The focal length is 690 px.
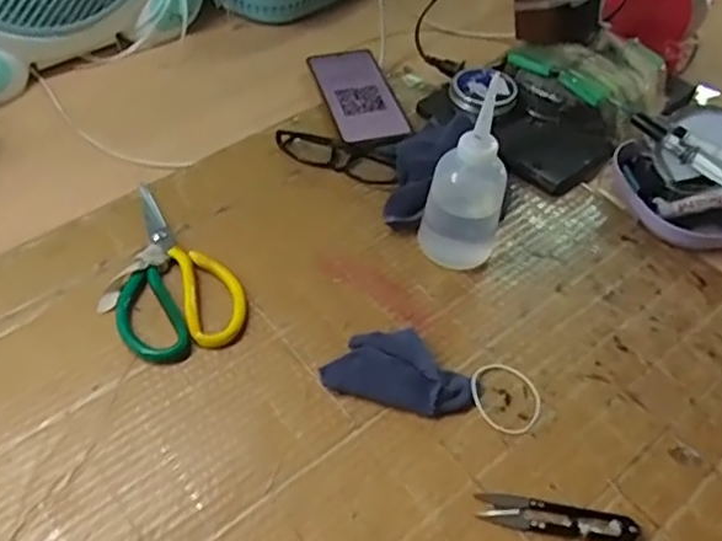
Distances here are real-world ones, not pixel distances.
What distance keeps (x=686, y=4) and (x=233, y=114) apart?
0.556m

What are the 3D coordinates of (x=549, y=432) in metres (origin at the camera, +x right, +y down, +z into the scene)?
(0.136, 0.117, 0.514)

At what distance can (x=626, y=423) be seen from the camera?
52.7 centimetres

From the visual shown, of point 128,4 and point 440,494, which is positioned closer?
point 440,494

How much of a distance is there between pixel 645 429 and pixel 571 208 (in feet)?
0.770

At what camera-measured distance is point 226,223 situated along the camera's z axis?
2.111 ft

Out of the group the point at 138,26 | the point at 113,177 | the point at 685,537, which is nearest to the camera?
the point at 685,537

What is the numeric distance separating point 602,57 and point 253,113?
42.3 cm

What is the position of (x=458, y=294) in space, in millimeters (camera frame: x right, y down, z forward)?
(82, 20, 596)

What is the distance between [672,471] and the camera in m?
0.503

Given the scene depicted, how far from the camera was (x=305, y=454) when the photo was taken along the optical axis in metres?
0.487

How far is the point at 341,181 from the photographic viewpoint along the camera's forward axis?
2.229 ft

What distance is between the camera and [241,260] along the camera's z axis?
613 mm

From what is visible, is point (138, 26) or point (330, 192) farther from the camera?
point (138, 26)

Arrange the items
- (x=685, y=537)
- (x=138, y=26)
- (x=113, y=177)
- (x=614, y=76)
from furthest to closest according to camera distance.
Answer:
1. (x=138, y=26)
2. (x=614, y=76)
3. (x=113, y=177)
4. (x=685, y=537)

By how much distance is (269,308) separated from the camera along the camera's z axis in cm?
57.5

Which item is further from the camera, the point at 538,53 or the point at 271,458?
the point at 538,53

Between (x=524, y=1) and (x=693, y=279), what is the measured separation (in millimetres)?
330

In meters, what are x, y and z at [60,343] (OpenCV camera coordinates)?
(-0.237, 0.058, 0.534)

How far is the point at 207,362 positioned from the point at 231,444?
0.076 m

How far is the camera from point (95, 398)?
0.506 meters

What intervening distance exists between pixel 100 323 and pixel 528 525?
355mm

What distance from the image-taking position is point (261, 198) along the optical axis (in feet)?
2.195
